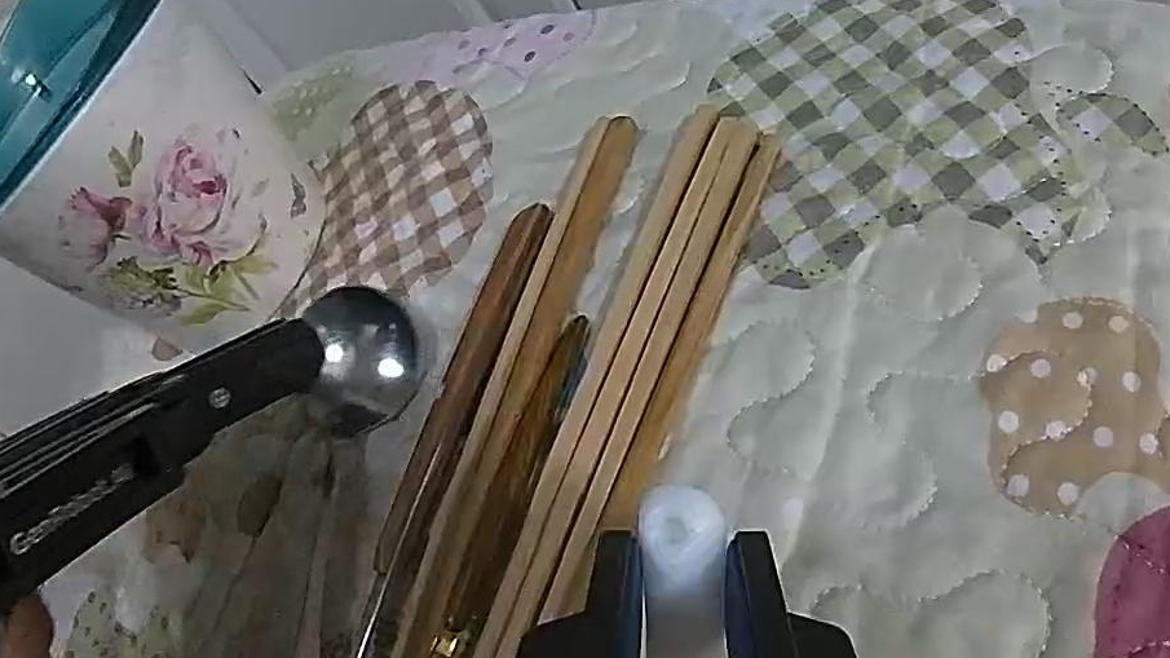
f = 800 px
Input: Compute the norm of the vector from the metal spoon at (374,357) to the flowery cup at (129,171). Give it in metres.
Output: Approximately 0.103 metres.
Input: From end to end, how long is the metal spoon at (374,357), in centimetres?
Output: Approximately 4.1 centimetres.
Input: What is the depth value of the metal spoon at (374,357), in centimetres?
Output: Approximately 21.4 centimetres.
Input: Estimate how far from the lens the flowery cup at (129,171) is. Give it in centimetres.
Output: Approximately 20.2 centimetres.
